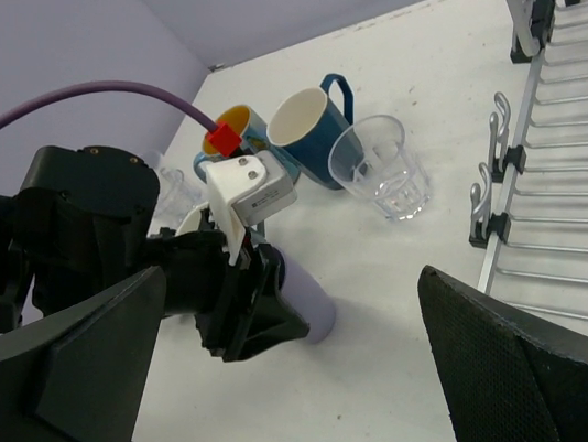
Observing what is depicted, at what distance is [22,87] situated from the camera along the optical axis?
2.447 feet

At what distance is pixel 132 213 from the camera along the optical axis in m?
0.227

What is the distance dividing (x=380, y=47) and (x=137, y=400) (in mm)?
630

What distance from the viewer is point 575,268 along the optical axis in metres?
0.341

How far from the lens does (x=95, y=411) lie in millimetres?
97

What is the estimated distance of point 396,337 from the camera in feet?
1.320

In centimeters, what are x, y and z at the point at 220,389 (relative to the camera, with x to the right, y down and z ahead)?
(-8.4, 19.3, 49.7)

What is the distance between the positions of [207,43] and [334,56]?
380 mm

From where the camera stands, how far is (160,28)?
94.3 centimetres

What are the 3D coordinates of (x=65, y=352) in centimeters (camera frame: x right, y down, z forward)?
(-4.5, 2.6, 8.4)

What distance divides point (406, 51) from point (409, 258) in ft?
1.067

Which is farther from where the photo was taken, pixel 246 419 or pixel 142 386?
pixel 246 419

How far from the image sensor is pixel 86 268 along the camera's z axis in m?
0.244

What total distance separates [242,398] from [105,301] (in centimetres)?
40.6

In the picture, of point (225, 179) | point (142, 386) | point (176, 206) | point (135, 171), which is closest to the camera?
point (142, 386)

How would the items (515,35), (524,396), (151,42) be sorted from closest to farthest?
(524,396) → (515,35) → (151,42)

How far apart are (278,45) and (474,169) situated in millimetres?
585

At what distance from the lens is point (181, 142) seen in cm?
88.6

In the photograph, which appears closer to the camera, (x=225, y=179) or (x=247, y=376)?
(x=225, y=179)

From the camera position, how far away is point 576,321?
323 millimetres

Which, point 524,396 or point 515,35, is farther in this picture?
point 515,35

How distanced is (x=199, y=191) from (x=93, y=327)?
559 mm

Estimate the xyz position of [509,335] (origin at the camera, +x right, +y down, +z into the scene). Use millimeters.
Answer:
(43, 23, 86)
